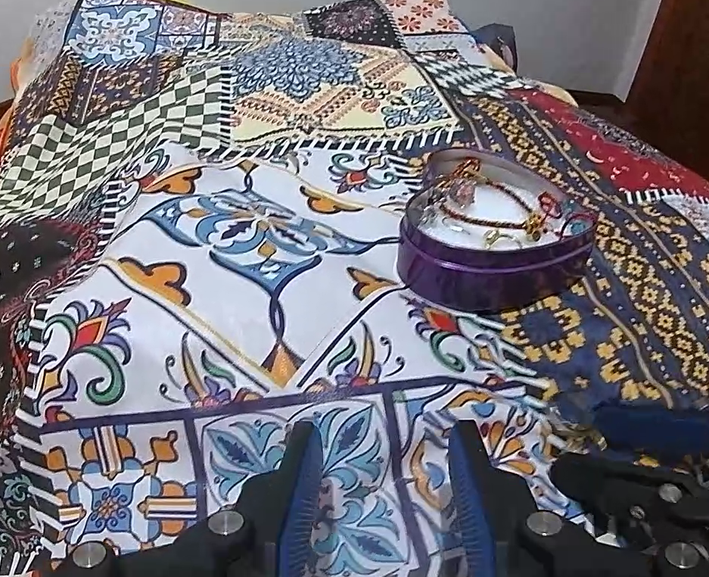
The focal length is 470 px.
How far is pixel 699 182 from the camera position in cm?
34.4

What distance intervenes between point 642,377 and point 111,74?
1.983 ft

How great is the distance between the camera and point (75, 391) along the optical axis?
5.61 inches

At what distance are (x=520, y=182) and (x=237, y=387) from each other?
19.2cm

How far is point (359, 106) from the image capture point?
34.6cm

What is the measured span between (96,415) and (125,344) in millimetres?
28

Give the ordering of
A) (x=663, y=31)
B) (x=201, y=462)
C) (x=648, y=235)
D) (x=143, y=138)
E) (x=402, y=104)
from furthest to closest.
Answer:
(x=663, y=31) > (x=402, y=104) > (x=143, y=138) > (x=648, y=235) > (x=201, y=462)

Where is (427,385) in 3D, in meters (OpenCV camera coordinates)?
(0.025, 0.034, 0.160)

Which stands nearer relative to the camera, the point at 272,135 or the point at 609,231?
the point at 609,231

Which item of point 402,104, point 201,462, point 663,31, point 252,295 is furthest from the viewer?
point 663,31

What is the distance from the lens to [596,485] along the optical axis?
130mm

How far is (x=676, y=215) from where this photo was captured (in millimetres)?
273

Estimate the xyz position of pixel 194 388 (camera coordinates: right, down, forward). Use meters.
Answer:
(-0.056, 0.034, 0.152)

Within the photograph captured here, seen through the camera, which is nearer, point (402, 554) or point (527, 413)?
point (402, 554)

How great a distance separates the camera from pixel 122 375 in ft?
0.487

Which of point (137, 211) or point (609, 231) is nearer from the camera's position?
point (137, 211)

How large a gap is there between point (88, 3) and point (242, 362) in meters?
0.666

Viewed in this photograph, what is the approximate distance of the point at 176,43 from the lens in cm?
53.3

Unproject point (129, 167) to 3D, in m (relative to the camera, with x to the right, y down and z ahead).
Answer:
(-0.150, -0.081, 0.276)

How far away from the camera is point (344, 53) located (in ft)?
1.290

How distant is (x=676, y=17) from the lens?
1.405 m

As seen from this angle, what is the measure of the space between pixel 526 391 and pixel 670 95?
2.127 metres

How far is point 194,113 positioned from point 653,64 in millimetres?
2164
